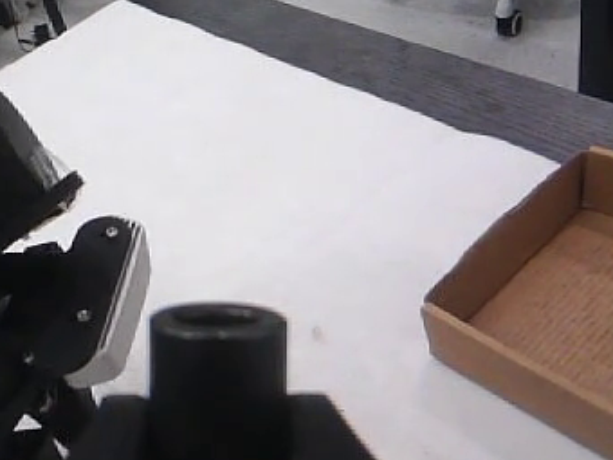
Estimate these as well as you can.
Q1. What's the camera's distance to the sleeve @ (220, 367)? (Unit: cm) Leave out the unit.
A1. 10.3

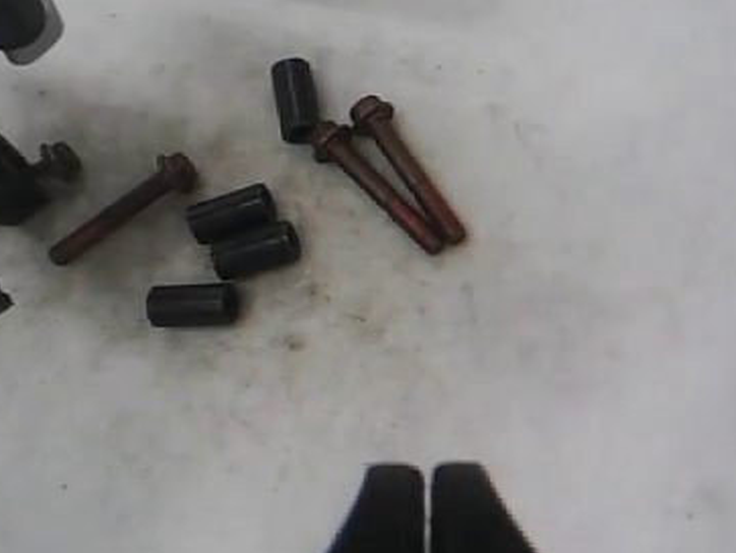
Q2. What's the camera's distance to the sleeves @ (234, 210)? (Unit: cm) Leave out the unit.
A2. 42.2

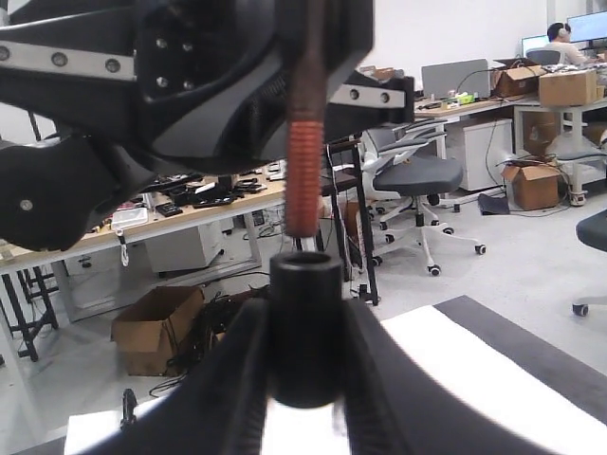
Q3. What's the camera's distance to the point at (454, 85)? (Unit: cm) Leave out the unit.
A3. 377.0

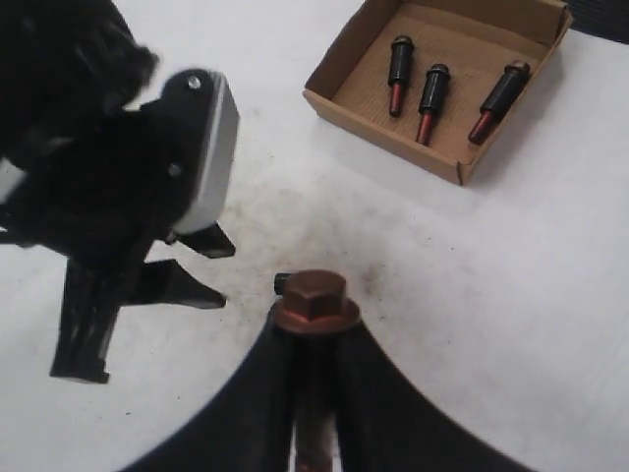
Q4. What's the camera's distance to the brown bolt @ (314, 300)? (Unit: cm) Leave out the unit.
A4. 10.0

